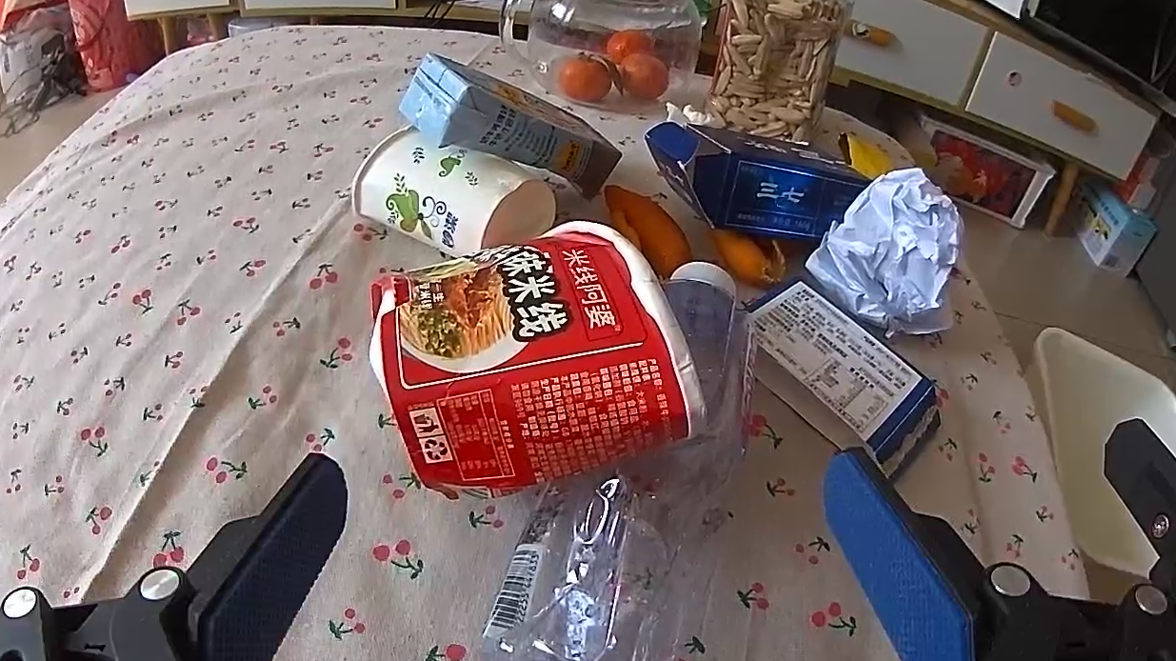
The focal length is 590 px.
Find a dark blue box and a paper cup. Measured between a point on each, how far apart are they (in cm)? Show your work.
Dark blue box: at (747, 183), depth ≈ 28.5 cm
Paper cup: at (456, 200), depth ≈ 26.4 cm
Gap in the image plane ≈ 14.2 cm
Depth gap = 28.5 - 26.4 = 2.1 cm
Straight-line distance = sqrt(gap in the image plane^2 + depth gap^2) = sqrt(14.2^2 + 2.1^2) = 14.4 cm
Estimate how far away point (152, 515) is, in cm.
17.3
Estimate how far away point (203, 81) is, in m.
0.436
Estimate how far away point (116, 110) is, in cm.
41.4
